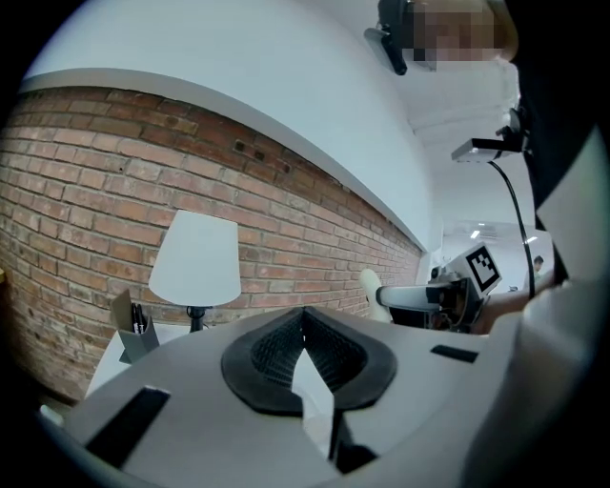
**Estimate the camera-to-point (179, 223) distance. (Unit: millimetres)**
about 227 mm

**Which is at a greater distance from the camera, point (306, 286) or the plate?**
plate not visible

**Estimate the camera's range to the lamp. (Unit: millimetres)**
about 226 mm

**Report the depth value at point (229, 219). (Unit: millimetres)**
about 422 mm

